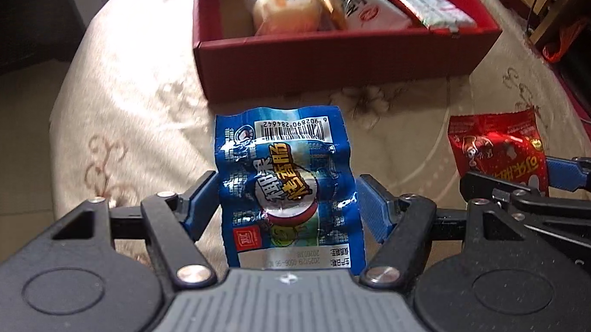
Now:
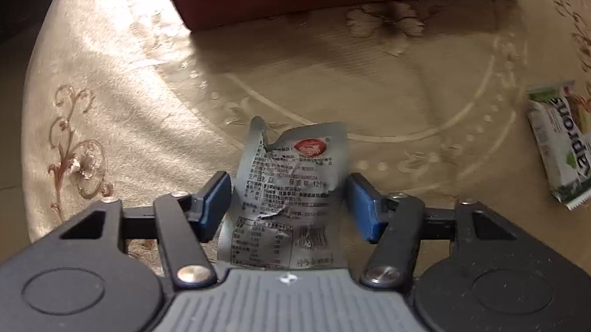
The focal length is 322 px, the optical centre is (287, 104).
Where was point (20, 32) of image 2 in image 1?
[23, 67]
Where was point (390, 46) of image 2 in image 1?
[362, 121]
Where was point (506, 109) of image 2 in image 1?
[450, 168]
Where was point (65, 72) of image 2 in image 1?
[98, 124]
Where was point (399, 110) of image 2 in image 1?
[367, 170]
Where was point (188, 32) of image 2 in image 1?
[206, 102]
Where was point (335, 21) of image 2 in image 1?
[321, 101]
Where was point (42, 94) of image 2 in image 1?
[75, 141]
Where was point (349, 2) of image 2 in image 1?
[332, 86]
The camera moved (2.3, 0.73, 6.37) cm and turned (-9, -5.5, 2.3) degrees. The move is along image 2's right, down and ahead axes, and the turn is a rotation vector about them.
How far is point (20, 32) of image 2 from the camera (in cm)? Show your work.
Same point in image 1: (23, 67)
Lens distortion: too large to triangulate
Depth ≈ 41.7 cm
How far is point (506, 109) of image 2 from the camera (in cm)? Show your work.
Same point in image 1: (450, 168)
Lens distortion: too large to triangulate
Depth ≈ 17.4 cm
